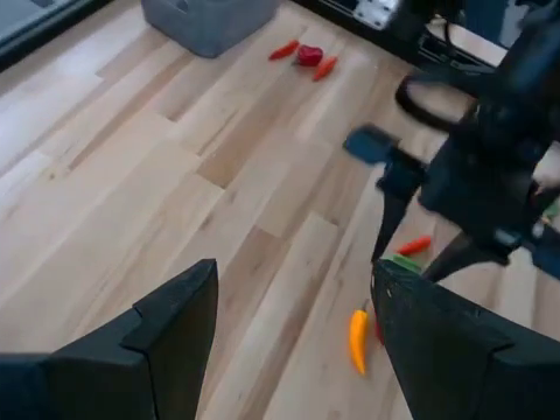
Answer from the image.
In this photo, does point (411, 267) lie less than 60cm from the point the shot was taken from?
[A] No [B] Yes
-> B
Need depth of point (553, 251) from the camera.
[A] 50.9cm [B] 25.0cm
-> B
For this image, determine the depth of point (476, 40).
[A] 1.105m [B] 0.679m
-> B
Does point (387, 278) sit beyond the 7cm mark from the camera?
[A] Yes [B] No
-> A
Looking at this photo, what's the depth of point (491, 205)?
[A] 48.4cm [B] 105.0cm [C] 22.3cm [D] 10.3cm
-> C
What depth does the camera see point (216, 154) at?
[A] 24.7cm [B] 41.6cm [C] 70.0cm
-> B
